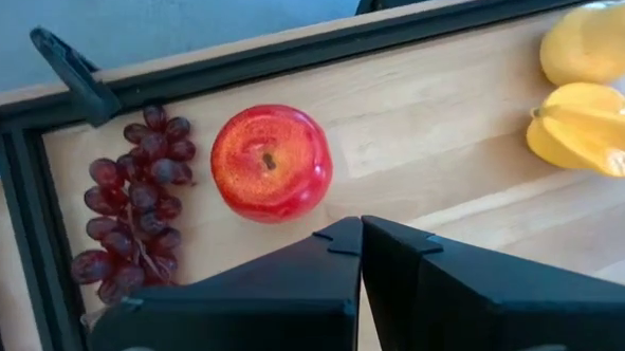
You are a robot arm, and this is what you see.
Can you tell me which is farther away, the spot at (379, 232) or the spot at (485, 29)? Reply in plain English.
The spot at (485, 29) is the farther one.
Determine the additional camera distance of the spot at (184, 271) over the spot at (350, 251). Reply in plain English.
7.7 in.
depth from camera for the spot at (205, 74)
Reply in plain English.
That's 10.2 in.
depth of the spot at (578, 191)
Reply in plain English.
Somewhere near 11.8 in.
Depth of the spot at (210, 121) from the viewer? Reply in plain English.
Depth: 11.0 in.
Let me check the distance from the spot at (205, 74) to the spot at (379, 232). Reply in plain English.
It comes to 8.6 in.
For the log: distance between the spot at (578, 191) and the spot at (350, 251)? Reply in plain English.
They're about 13.1 in apart.
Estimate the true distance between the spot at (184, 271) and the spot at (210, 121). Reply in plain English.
The distance is about 4.7 in.
